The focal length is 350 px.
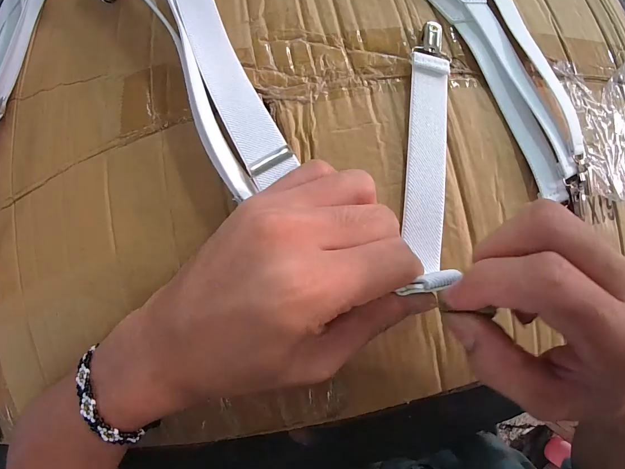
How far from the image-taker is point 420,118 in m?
0.197

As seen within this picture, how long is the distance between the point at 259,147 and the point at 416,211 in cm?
9.6

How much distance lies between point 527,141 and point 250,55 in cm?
19.4

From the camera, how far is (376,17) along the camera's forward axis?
0.674 feet

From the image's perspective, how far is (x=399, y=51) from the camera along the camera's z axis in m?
0.206

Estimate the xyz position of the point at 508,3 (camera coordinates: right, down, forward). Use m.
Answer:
(0.148, -0.194, 0.200)

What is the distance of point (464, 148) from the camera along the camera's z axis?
201 millimetres

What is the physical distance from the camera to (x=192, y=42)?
0.630ft

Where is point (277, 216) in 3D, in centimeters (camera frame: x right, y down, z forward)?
(-1.1, -0.6, 11.3)

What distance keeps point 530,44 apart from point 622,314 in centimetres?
22.4

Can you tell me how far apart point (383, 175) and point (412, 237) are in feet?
0.131

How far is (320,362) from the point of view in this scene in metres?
0.134

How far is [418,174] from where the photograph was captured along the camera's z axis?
194 mm

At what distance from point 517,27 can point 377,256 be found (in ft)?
0.759

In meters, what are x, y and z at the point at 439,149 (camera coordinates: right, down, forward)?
(0.076, -0.053, 0.196)

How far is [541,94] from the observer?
7.92 inches

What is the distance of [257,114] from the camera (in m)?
0.192
